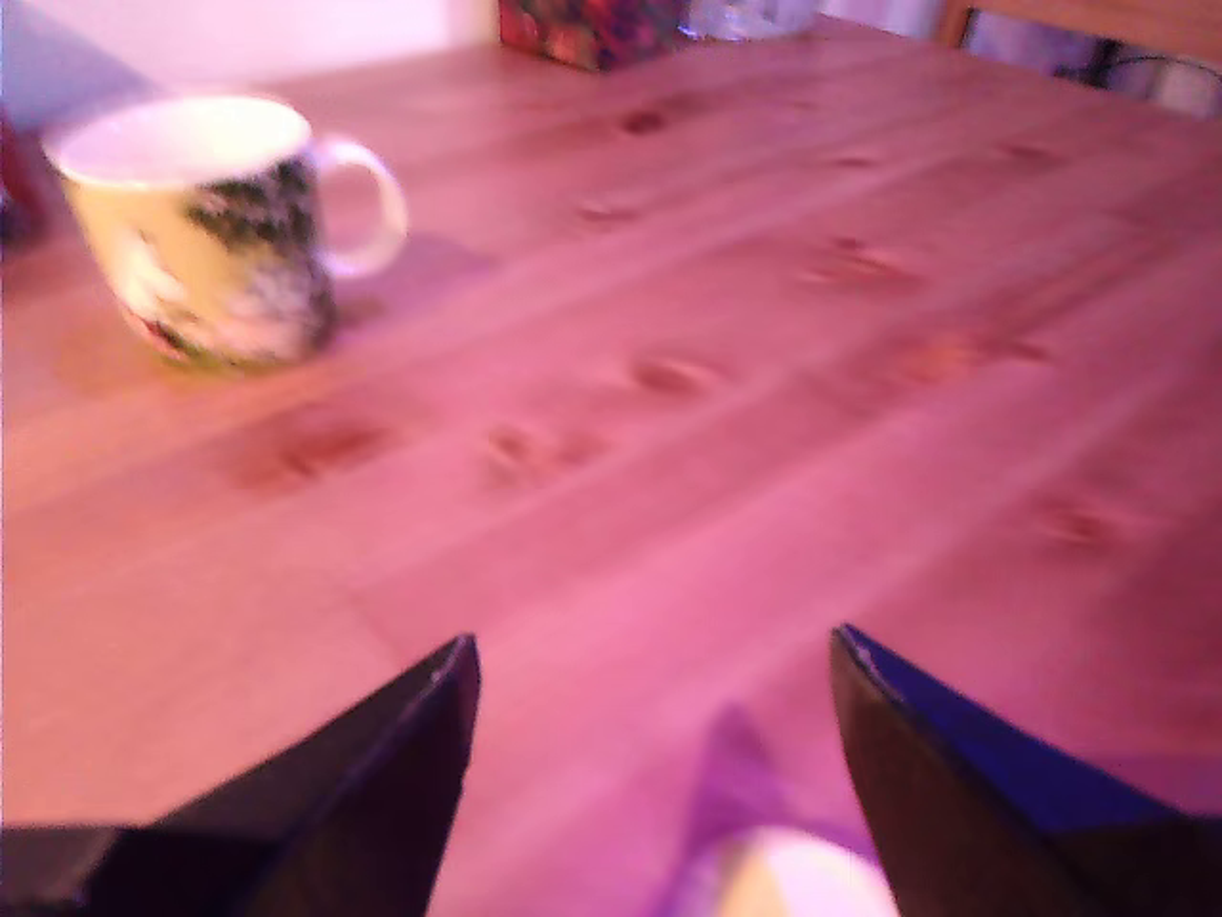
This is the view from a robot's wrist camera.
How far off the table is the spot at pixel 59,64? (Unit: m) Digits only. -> 0.032
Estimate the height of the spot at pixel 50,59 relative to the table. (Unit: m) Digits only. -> 0.036
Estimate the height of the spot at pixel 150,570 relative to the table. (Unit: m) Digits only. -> 0.000
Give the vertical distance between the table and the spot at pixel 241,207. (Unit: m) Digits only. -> 0.070
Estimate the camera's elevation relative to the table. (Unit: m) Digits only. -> 0.190
